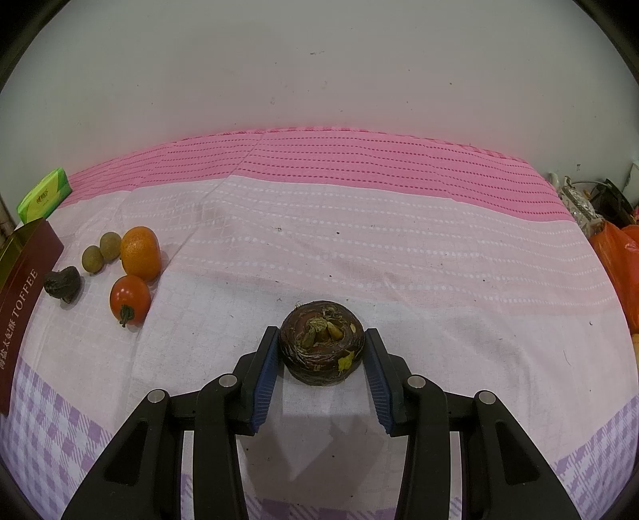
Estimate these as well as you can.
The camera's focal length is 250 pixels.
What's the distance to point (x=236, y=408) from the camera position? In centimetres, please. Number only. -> 6.8
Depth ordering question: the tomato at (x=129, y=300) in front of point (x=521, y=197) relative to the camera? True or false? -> true
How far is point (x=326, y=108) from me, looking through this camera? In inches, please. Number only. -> 11.7
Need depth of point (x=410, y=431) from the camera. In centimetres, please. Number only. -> 6.4
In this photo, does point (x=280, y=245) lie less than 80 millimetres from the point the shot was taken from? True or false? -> false
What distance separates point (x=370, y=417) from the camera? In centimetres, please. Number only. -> 10.1
